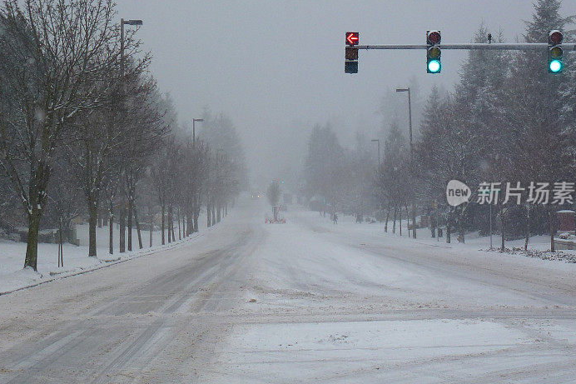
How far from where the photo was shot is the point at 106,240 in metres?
47.7

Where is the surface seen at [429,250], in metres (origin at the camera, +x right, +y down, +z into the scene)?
(8.11, 3.33, 31.82)

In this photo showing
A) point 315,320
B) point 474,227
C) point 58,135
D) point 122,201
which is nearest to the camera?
point 315,320

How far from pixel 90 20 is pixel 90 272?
30.8 ft

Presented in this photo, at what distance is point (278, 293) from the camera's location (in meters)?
14.2

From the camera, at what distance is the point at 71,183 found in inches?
1373

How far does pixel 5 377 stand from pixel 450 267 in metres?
17.0

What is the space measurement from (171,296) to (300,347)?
628 cm

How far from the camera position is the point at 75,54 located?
20.3 metres

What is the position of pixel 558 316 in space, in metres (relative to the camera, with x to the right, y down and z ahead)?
(5.23, 2.42, 10.75)

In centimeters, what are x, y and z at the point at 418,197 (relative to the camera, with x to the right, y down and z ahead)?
(1157, 52, 4949)

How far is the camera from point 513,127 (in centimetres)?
4152

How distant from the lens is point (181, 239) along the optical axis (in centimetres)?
4942

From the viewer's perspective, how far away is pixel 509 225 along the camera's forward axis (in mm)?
41208

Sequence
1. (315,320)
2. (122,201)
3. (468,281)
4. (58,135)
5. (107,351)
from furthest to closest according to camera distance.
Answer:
1. (122,201)
2. (58,135)
3. (468,281)
4. (315,320)
5. (107,351)

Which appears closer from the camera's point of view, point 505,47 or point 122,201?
point 505,47

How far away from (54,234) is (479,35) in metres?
41.0

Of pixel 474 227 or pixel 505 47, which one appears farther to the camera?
pixel 474 227

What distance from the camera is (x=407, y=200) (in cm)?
5187

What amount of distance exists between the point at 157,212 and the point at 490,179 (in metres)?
50.0

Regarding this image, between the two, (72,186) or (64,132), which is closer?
(64,132)

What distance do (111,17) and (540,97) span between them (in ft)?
104

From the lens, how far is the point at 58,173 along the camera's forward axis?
116 ft
